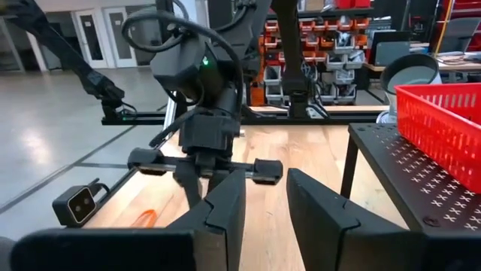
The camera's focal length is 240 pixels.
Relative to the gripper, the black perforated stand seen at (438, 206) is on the right.
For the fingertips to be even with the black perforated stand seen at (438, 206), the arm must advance 2.2 in.
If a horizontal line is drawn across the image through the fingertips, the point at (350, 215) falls below it.
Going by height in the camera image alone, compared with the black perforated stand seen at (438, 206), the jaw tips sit higher.
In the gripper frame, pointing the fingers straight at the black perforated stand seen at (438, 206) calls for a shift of 5.4 in to the right and 2.3 in down.
